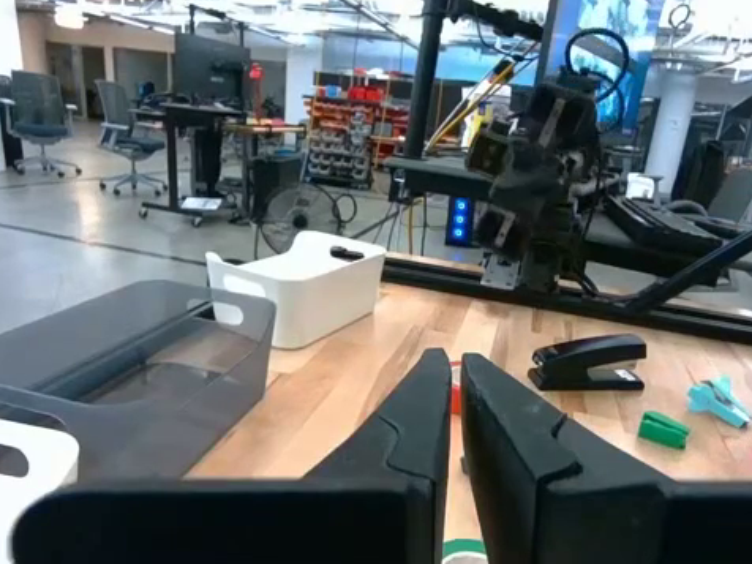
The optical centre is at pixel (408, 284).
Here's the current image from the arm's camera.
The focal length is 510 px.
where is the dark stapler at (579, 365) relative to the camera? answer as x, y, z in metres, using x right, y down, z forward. [0.176, 0.082, 0.529]
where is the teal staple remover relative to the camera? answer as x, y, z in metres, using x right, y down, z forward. [0.309, 0.115, 0.519]
